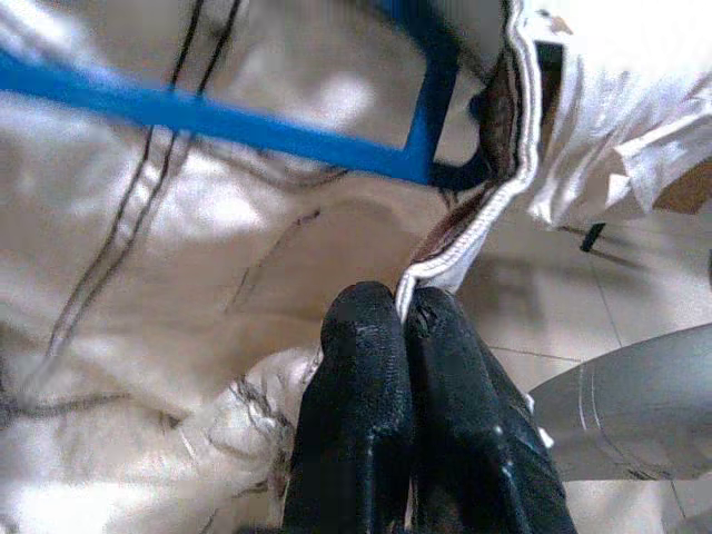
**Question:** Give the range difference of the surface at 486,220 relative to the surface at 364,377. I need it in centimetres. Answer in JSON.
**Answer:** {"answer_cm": 2.6}

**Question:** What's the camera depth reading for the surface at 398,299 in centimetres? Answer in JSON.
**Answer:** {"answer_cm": 8.3}

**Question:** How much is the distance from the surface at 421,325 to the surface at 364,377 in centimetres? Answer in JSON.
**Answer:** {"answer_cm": 1.8}

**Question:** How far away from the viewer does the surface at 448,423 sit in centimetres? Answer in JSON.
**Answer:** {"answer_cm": 6.3}

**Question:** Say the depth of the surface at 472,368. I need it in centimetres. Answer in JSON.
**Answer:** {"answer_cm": 6.6}

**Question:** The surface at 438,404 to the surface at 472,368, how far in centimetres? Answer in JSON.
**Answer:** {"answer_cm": 0.7}

